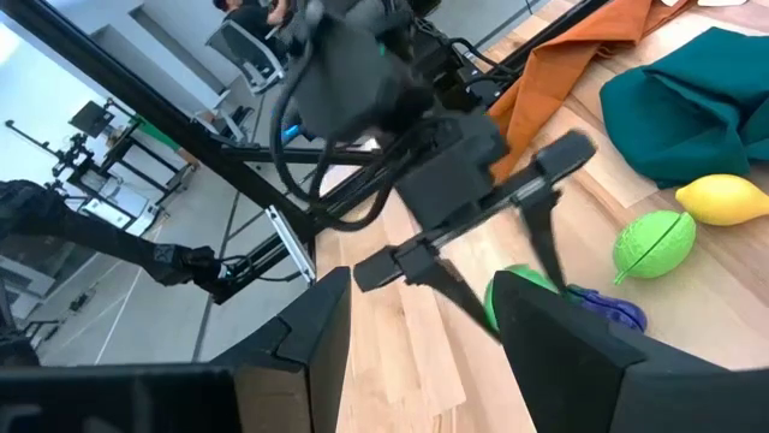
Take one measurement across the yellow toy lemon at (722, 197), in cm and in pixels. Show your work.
True size ≈ 4.2 cm
Edge pixels: (722, 175), (722, 225)
Apparent size = 225 - 175 = 50 px
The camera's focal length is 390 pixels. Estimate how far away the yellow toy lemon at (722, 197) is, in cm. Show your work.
Distance = focal length * true size / apparent size = 390 * 4.2 / 50 = 32.8 cm
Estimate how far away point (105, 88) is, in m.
0.540
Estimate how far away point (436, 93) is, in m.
0.620
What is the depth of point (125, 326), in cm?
365.5
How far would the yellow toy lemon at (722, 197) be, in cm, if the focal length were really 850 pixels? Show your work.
Distance = focal length * true size / apparent size = 850 * 4.2 / 50 = 71.4 cm
